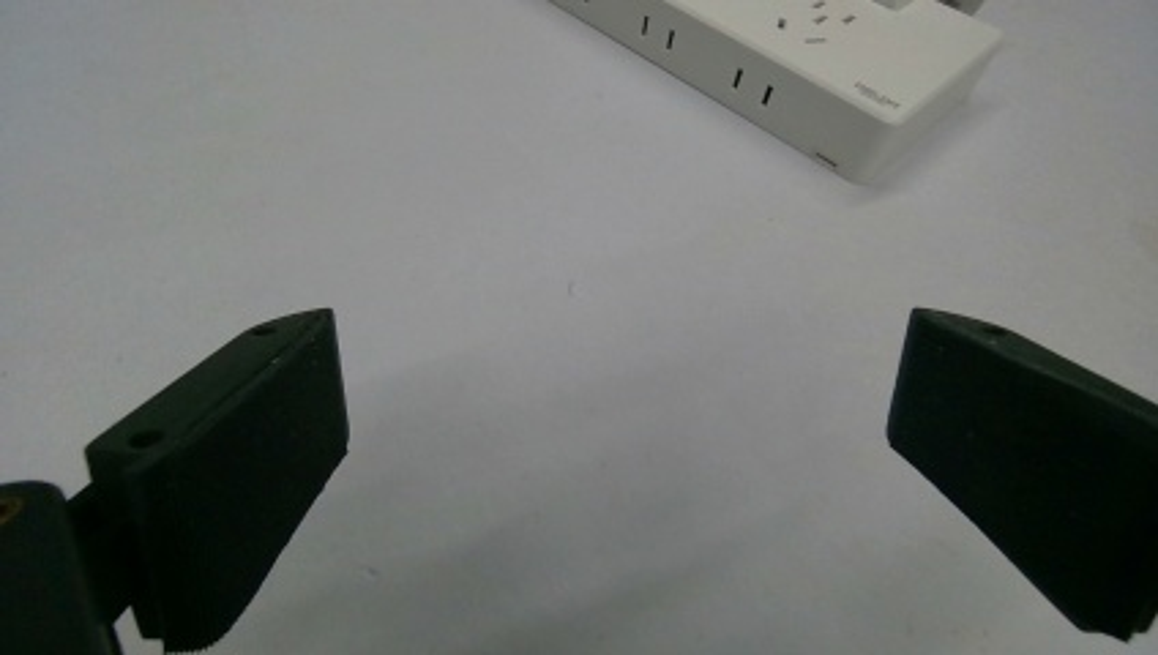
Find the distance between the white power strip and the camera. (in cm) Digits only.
18.5

